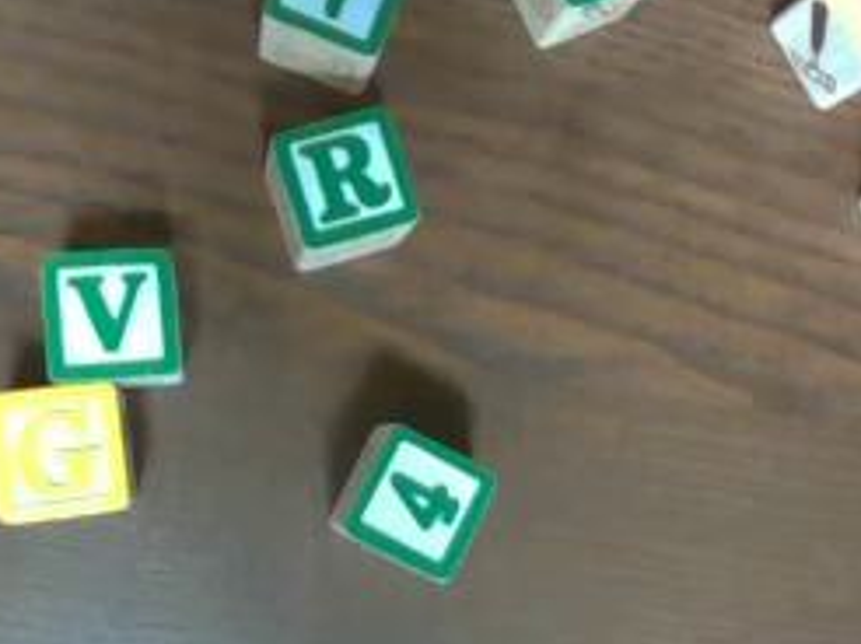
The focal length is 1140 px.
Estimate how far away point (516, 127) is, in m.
0.316
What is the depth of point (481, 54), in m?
0.314
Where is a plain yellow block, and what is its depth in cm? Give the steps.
Position in the image: (54, 425)
Endpoints: (50, 391), (64, 516)
Size in pixels = √((64 - 50)² + (516 - 391)²) = 126 px
Real size ≈ 2.9 cm
Distance from the camera = focal length × real size / size in pixels = 1140 × 2.9 / 126 = 26.2 cm
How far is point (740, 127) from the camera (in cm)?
32.8
